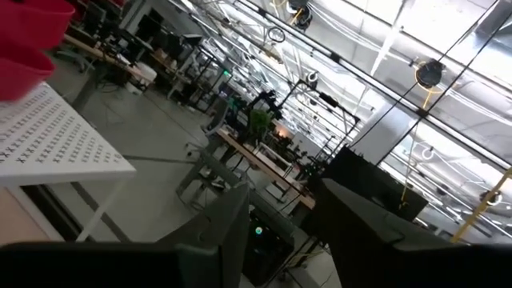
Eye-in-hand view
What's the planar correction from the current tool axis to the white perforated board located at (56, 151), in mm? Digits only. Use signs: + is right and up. [-226, -46]
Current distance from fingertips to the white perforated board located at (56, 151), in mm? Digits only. 278
